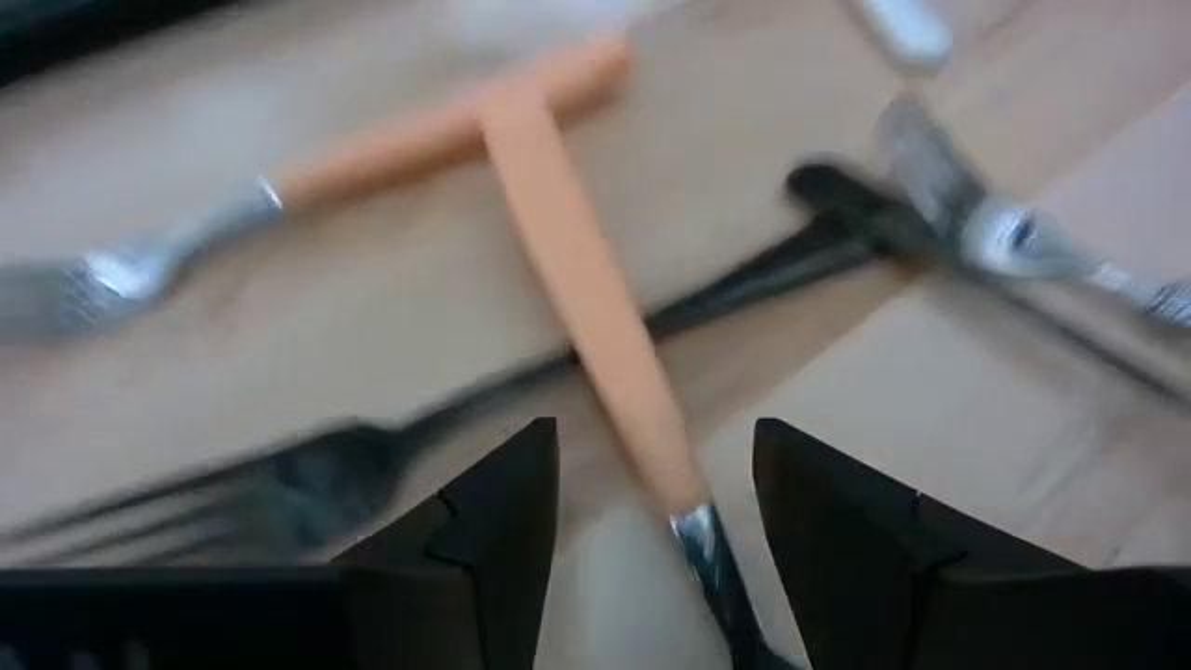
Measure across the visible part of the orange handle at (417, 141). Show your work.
Physical size ≈ 10.2 cm
Edge pixels: (281, 196), (626, 57)
Apparent size = √((626 − 281)² + (196 − 57)²) = 372 px
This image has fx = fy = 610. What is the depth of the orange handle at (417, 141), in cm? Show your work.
Distance = focal length × physical size / apparent size = 610 × 10.2 / 372 = 16.7 cm
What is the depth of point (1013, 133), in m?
0.17
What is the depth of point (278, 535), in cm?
11.8
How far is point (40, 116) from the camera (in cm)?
18.2
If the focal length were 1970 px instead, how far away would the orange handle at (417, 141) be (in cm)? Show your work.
Distance = focal length × physical size / apparent size = 1970 × 10.2 / 372 = 54.0 cm
